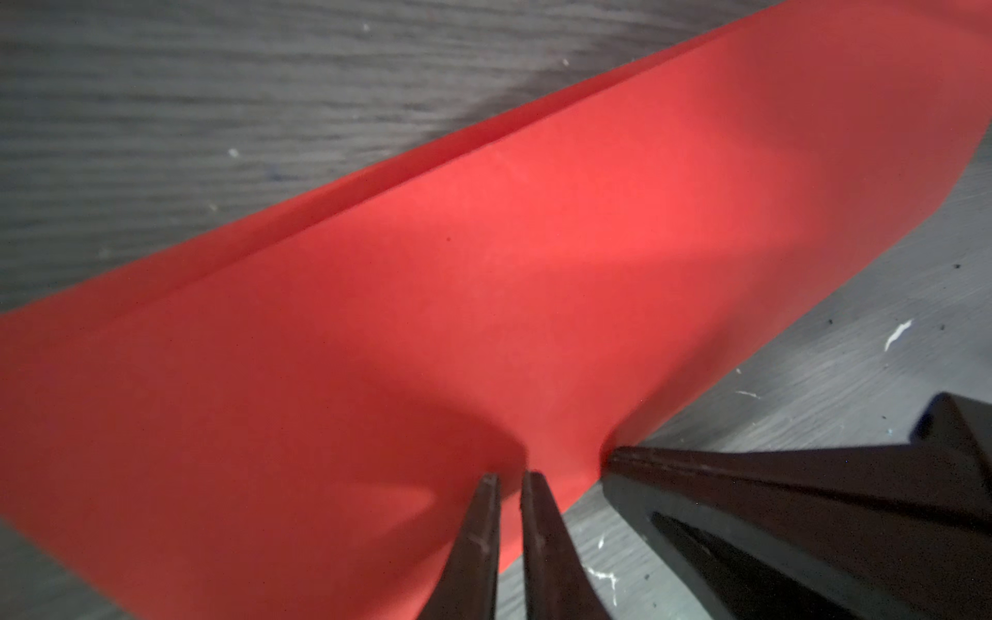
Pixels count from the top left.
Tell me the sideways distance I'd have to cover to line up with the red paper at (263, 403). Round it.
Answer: 5 centimeters to the left
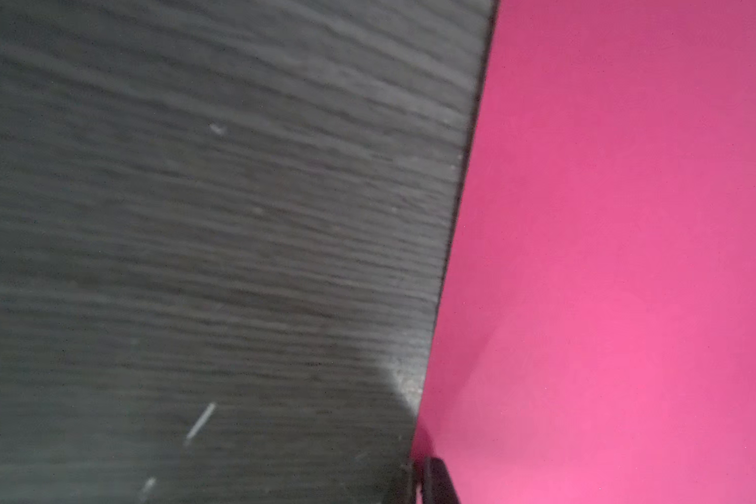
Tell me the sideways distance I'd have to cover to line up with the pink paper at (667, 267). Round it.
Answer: 7 centimeters to the right
